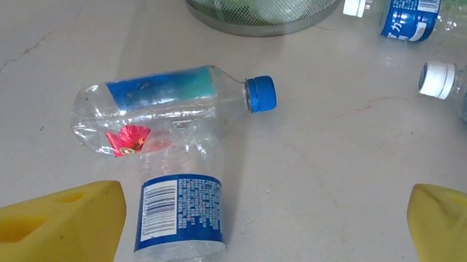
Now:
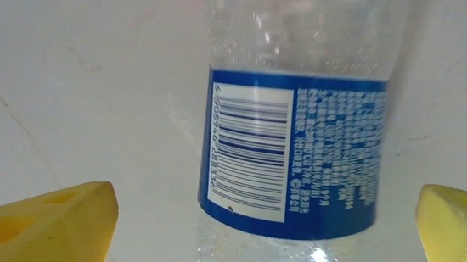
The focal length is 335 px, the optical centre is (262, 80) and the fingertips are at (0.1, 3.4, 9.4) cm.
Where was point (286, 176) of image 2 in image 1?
[176, 213]
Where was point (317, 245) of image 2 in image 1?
[190, 243]
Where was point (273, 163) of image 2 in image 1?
[170, 209]
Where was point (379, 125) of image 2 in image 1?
[214, 195]
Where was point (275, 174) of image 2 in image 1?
[171, 213]
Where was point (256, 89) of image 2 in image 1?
[161, 182]
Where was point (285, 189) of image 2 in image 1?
[175, 219]
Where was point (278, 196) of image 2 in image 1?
[173, 222]
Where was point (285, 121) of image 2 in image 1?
[174, 191]
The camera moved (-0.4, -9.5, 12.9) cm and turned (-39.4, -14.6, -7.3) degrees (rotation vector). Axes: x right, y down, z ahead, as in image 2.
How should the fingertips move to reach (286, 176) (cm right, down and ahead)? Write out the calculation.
Same point in image 1: (176, 213)
Lens distortion: small
With the camera's turn undone = (176, 213) rotated by (39.4, 14.6, 7.3) degrees = (267, -34)
Parallax in y = -34 - 176 = -210 px
Pixels from centre = -34 - 80 = -114 px
Depth = (focal length * move down - pixels from centre * move ahead) / parallax = (335 * (-9.5) - (-114) * 12.9) / (-210) = (-3182.5 - (-1470.6)) / (-210) = -1711.9 / (-210) = 8.2 cm
Right of the camera = (x - centre x) * depth / focal length = (286 - 262) * 8.2 / 335 = 0.6 cm
Down from the camera = (y - centre y) * depth / focal length = (176 - 80) * 8.2 / 335 = 2.3 cm
Offset = (right, down, depth) - fingertips = (0.6, 2.3, 8.2) - (0.1, 3.4, 9.4) = (0.5, -1.1, -1.2) cm
Between the fingers? maybe
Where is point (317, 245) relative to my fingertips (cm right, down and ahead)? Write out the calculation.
Same point in image 1: (190, 243)
Lens distortion: small
With the camera's turn undone = (190, 243) rotated by (39.4, 14.6, 7.3) degrees = (278, -6)
Parallax in y = -6 - 245 = -251 px
Pixels from centre = -6 - 80 = -86 px
Depth = (focal length * move down - pixels from centre * move ahead) / parallax = (335 * (-9.5) - (-86) * 12.9) / (-251) = (-3182.5 - (-1109.4)) / (-251) = -2073.1 / (-251) = 8.3 cm
Right of the camera = (x - centre x) * depth / focal length = (317 - 262) * 8.3 / 335 = 1.4 cm
Down from the camera = (y - centre y) * depth / focal length = (245 - 80) * 8.3 / 335 = 4.1 cm
Offset = (right, down, depth) - fingertips = (1.4, 4.1, 8.3) - (0.1, 3.4, 9.4) = (1.3, 0.7, -1.1) cm
Between the fingers? yes
